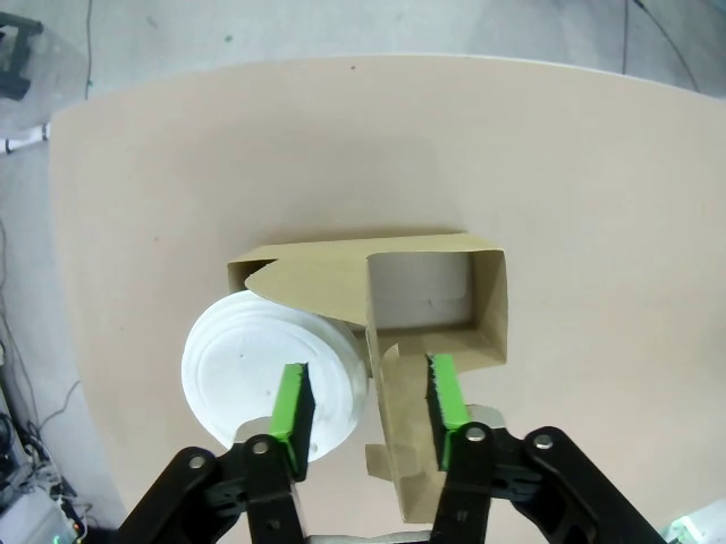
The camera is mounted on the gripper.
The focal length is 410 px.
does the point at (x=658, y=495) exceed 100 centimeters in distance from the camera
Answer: No.
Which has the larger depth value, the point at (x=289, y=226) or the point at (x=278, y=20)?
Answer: The point at (x=278, y=20).
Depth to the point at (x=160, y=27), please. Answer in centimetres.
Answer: 104.5 centimeters.
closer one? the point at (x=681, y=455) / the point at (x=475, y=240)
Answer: The point at (x=475, y=240).
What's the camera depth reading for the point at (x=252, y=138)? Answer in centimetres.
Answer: 32.2 centimeters.
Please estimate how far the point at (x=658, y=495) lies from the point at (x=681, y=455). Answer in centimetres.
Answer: 6.9 centimeters.
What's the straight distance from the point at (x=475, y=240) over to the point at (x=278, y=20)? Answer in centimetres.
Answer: 110.4 centimeters.
